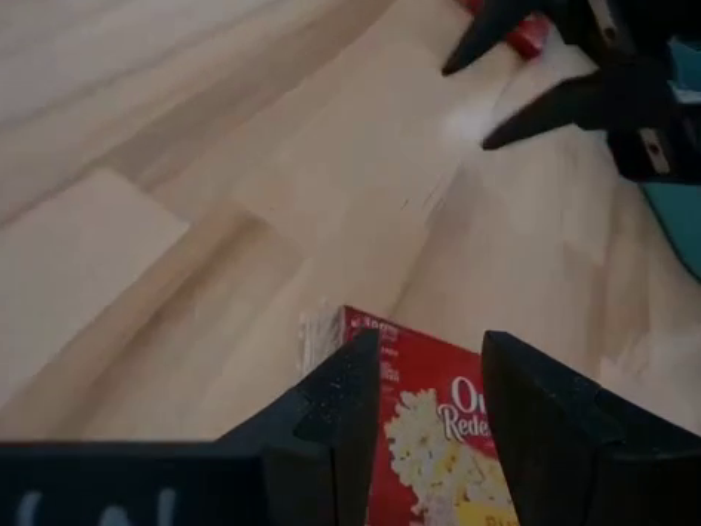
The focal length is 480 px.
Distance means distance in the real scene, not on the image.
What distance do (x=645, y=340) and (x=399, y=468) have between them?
0.246 m

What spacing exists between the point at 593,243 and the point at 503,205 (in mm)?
92

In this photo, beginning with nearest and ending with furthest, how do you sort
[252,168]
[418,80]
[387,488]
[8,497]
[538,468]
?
[8,497], [538,468], [387,488], [252,168], [418,80]

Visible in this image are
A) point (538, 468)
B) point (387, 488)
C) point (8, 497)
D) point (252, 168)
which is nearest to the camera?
point (8, 497)

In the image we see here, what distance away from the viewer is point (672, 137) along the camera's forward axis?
0.210 meters

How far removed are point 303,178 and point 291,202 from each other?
1.8 centimetres

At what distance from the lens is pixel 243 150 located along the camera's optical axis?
230mm

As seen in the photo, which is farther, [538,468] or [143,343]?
[143,343]

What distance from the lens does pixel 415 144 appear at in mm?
301

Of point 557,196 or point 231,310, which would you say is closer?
point 231,310

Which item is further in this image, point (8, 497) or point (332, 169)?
point (332, 169)

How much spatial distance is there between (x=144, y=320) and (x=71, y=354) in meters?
0.024

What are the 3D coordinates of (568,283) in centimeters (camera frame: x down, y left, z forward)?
(1.4, -14.5, 30.7)

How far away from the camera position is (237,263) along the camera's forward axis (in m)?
0.199

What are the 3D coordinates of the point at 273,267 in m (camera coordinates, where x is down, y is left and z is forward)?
(0.002, 0.032, 0.206)

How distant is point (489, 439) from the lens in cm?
19.7

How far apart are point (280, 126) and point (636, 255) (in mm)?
306

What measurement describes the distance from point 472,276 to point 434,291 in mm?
32

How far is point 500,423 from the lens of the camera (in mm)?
87

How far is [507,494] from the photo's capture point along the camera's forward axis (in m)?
0.184

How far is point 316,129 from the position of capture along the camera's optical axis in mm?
262

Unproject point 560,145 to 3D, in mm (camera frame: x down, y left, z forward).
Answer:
(-102, -183, 404)

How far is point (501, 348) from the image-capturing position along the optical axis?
0.288 feet
